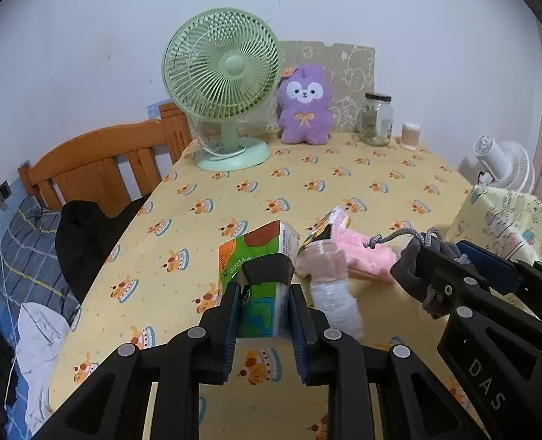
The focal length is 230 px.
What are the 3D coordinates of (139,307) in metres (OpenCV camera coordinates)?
(-0.140, 0.093, 0.207)

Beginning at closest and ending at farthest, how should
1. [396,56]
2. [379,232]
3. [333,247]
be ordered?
[333,247] → [379,232] → [396,56]

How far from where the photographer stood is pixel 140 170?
674mm

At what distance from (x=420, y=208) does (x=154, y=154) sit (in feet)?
2.398

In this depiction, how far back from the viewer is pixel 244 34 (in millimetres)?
294

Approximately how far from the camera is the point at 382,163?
460 mm

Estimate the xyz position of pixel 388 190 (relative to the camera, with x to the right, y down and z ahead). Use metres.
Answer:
(0.203, -0.052, 0.365)

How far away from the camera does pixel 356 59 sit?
509 mm

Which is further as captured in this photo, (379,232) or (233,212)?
(233,212)

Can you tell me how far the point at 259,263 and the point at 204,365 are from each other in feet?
0.212

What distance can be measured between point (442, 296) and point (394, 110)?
0.694 metres

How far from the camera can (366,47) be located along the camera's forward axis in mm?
482

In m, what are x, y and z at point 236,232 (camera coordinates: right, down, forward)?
(-0.044, 0.017, 0.300)

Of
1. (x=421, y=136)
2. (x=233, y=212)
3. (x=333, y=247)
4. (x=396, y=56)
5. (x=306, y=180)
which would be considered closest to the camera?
(x=333, y=247)

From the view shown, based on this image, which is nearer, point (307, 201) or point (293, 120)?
point (307, 201)

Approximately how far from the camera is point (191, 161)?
1.708ft

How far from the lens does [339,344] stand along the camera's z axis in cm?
6.8

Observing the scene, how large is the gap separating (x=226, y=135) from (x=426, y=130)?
649 mm

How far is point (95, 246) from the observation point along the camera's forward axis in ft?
1.875

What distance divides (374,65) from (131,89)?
722 millimetres

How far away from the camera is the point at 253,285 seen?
111 mm

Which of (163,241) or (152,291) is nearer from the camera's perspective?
(152,291)

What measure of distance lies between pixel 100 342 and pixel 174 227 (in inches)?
7.63
